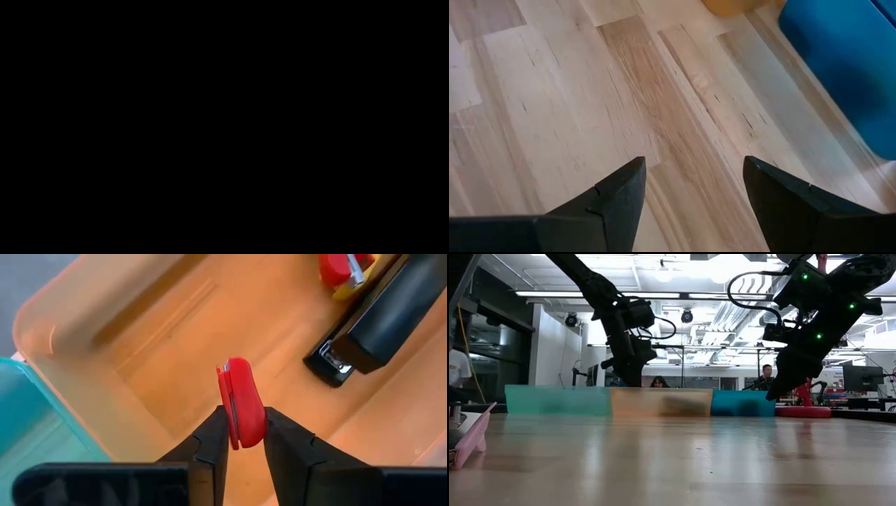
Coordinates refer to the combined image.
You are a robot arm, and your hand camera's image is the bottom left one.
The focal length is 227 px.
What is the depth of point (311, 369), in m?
0.166
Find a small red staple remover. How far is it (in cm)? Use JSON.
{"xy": [240, 403], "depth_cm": 9.4}
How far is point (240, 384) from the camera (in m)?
0.097
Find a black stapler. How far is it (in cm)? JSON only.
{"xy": [378, 324], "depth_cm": 12.1}
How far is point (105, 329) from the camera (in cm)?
16.6
